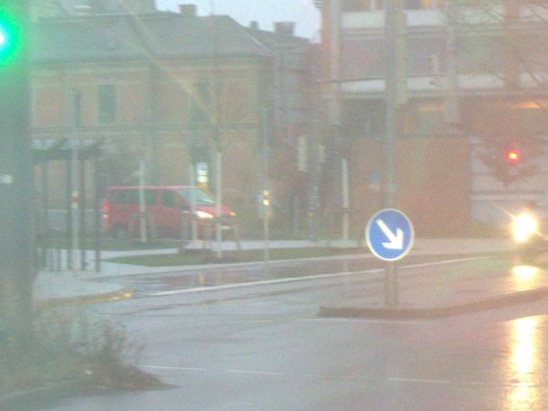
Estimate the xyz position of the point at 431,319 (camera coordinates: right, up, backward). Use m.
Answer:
(1.81, -1.31, -28.40)

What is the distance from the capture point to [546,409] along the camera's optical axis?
28.2 metres

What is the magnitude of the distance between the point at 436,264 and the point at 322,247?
1.34m

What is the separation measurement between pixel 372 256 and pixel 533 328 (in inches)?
79.4

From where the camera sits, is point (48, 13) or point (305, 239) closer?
point (48, 13)

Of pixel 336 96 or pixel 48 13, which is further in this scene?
pixel 336 96

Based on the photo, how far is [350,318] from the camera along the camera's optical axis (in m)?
28.5

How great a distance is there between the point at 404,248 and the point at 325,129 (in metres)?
1.65

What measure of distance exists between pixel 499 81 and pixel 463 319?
277 centimetres

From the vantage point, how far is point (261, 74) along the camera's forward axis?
28402 mm

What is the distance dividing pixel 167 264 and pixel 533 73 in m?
4.76

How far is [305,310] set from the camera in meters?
28.5

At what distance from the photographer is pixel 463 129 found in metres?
28.4

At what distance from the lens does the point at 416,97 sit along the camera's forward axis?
28475 mm

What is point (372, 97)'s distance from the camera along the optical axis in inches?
1120

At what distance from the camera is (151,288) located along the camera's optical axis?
2835 centimetres

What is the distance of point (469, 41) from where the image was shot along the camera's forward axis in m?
28.3

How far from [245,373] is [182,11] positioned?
168 inches

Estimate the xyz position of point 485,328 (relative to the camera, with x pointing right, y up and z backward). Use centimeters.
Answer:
(243, -141, -2833)

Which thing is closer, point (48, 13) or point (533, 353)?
point (48, 13)

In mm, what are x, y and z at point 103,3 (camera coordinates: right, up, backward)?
(-1975, 2327, -28187)
